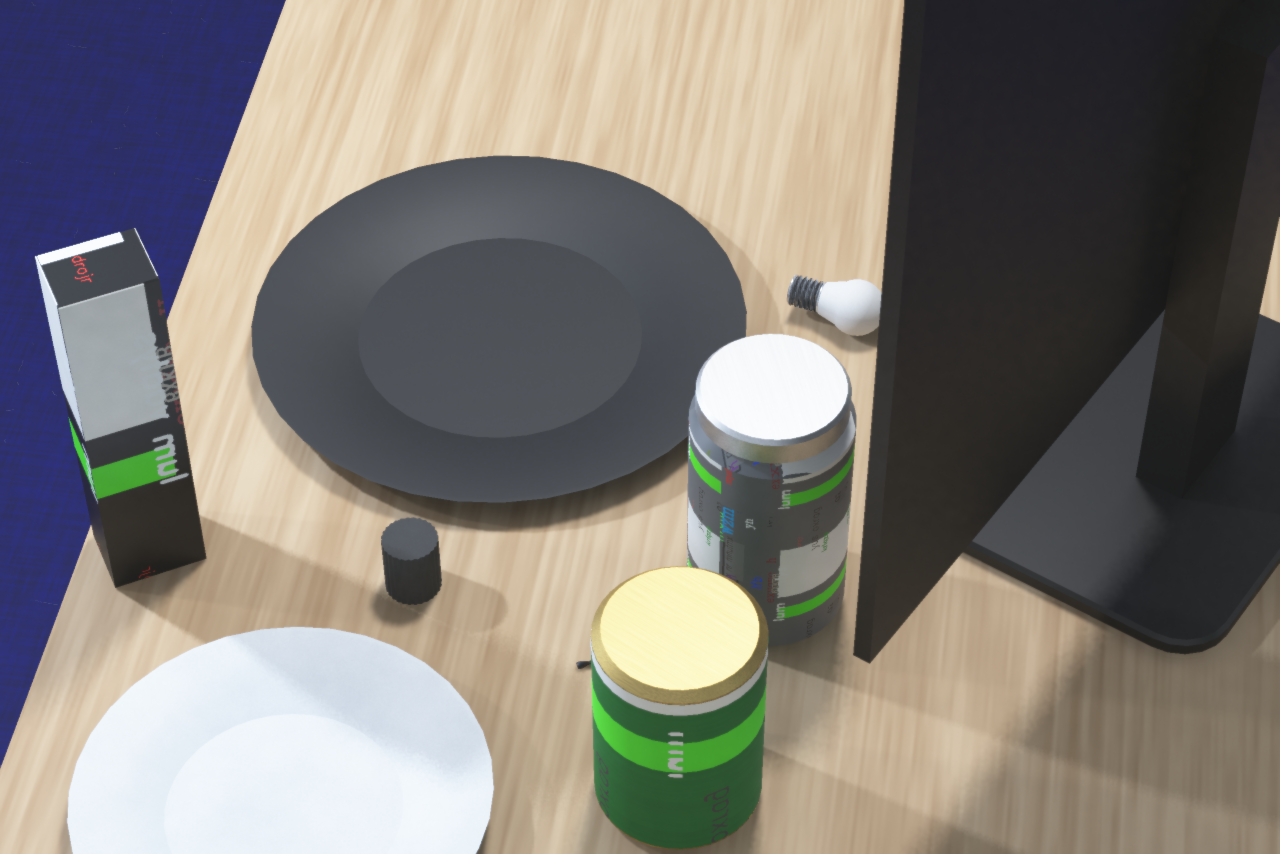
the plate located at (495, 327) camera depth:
1.49 m
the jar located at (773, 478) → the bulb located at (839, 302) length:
0.23 m
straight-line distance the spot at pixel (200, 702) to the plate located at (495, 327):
0.28 m
